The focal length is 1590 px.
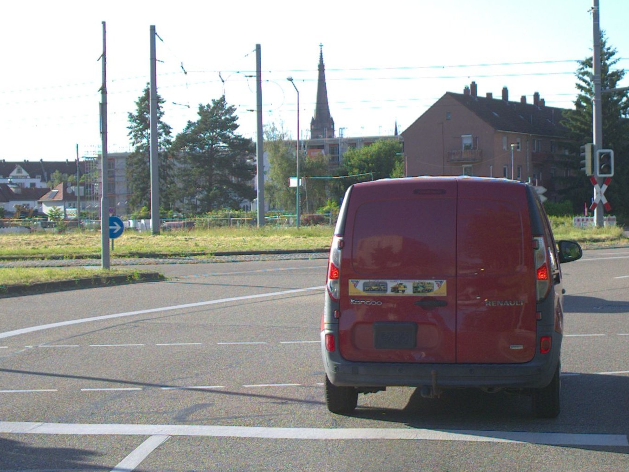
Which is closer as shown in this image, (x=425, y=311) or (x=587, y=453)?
(x=587, y=453)

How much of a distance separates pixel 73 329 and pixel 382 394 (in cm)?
846

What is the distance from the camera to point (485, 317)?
35.3 feet

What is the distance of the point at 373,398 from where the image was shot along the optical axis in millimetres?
11539

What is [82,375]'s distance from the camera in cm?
1423

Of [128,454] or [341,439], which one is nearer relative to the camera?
[128,454]

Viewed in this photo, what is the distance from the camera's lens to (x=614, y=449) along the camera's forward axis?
10326 mm

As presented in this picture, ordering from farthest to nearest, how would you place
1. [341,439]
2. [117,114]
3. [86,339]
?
[117,114], [86,339], [341,439]

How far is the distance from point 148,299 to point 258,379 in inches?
445

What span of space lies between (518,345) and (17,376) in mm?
5424

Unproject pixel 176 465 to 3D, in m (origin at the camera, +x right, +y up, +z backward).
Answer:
(-0.81, -1.34, -9.38)

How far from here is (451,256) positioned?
1082 cm

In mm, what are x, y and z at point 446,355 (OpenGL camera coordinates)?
(901, -807, -10789)

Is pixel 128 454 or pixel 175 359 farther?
pixel 175 359

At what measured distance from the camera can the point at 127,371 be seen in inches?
577

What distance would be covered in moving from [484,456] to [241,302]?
1468 cm

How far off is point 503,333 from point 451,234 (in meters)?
0.76

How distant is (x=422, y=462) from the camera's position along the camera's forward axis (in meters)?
9.52

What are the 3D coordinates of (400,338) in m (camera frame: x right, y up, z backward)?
(0.59, -0.69, -10.88)

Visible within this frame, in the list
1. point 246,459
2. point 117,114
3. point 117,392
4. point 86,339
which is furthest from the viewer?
point 117,114

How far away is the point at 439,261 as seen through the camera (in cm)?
1085

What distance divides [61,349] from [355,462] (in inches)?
304

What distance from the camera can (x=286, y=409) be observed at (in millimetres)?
12061
